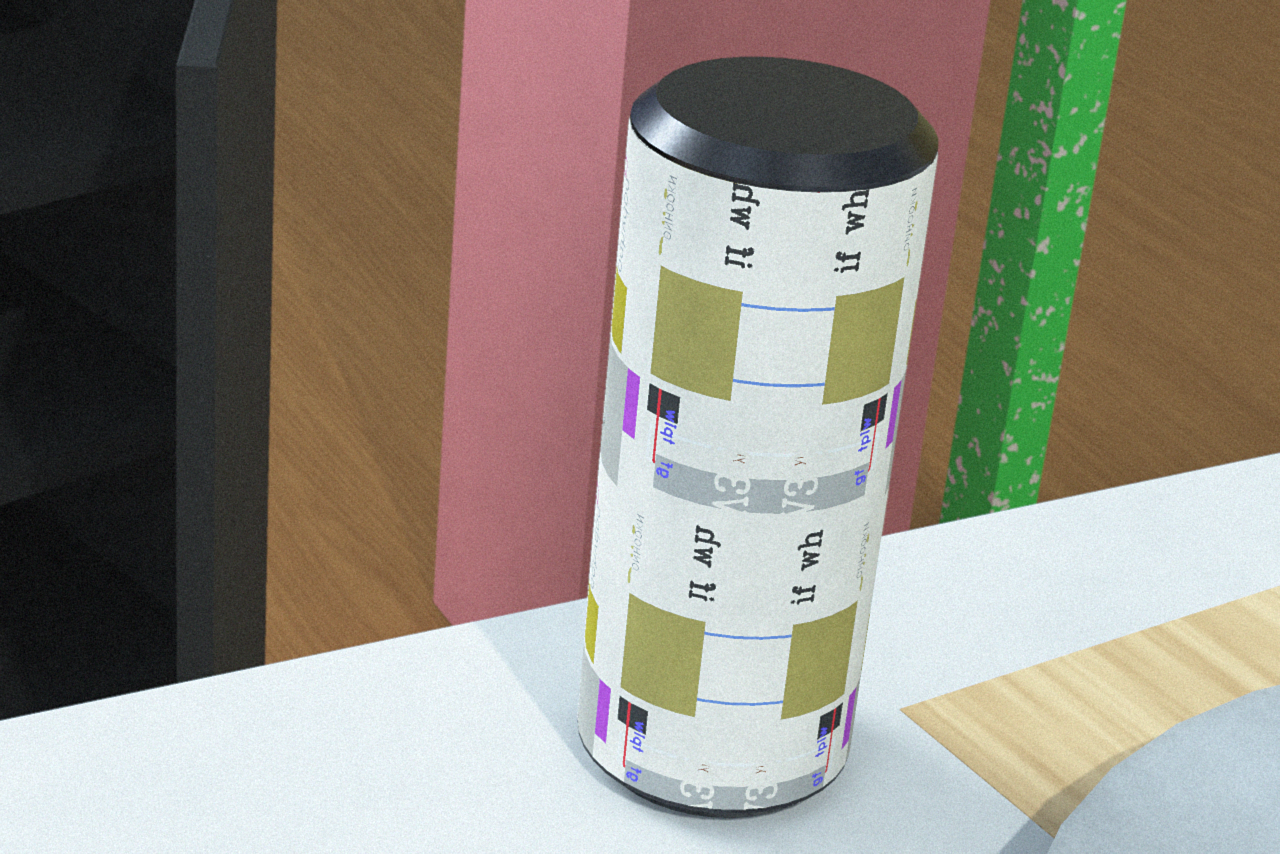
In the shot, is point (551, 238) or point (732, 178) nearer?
point (732, 178)

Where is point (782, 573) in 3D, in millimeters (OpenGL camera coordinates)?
(25, -26, -458)

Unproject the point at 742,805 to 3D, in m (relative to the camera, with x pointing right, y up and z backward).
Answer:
(0.019, -0.070, -0.481)

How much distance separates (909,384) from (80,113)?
75.8 centimetres

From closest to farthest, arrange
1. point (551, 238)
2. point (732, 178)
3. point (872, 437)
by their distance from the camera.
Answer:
point (732, 178) < point (872, 437) < point (551, 238)

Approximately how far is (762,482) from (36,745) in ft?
0.49

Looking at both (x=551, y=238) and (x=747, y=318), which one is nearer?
(x=747, y=318)

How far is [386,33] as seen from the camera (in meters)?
3.13

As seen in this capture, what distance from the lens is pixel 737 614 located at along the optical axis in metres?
0.46

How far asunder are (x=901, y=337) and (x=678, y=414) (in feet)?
0.14

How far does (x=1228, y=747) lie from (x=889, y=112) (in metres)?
0.14

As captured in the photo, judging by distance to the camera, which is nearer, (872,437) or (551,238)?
(872,437)

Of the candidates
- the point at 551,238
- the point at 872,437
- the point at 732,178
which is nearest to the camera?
the point at 732,178

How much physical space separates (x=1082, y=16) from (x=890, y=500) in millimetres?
367

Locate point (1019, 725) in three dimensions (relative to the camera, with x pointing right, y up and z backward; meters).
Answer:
(0.076, -0.060, -0.522)

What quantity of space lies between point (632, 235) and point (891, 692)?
0.13m

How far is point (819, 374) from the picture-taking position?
0.44 m

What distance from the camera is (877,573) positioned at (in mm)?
570

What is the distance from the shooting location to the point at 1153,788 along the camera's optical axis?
1.560ft

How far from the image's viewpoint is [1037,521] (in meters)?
0.60

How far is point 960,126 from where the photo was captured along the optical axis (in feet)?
5.71

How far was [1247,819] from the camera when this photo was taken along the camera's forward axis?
47.7cm

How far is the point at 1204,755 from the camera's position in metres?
0.49
